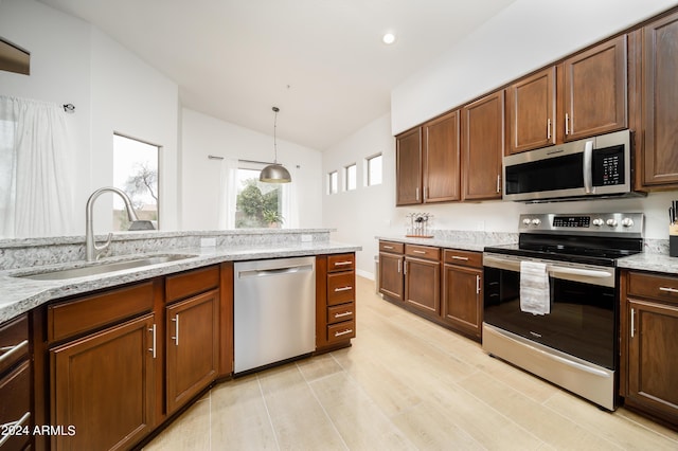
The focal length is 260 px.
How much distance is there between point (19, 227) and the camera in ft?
8.24

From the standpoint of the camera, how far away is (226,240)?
236cm

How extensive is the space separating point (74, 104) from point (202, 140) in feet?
8.78

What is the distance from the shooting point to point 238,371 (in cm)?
189

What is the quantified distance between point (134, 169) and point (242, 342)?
3.06 meters

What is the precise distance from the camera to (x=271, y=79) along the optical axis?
373 cm

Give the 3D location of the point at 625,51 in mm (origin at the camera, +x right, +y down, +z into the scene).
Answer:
(1897, -1154, 1708)

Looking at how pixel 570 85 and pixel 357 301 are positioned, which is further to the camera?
pixel 357 301

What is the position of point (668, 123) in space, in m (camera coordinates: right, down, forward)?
(2.00, -0.62, 1.56)

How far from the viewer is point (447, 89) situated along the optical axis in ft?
9.58

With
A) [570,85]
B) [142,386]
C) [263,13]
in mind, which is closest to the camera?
[142,386]

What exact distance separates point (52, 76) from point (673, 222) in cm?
540

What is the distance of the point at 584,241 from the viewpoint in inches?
81.4

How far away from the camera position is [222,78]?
3881mm

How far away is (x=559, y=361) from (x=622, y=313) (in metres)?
0.50

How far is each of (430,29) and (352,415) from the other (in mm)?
3410

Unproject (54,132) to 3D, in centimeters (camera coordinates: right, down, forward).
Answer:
(-292, -95, 265)

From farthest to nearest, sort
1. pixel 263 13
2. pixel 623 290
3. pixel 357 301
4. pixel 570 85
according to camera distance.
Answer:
pixel 357 301, pixel 263 13, pixel 570 85, pixel 623 290

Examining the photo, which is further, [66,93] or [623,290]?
[66,93]

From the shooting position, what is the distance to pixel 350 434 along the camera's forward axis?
1428mm

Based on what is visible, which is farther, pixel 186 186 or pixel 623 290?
pixel 186 186

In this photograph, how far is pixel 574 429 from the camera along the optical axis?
4.80ft

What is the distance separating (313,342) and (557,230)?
2317 mm
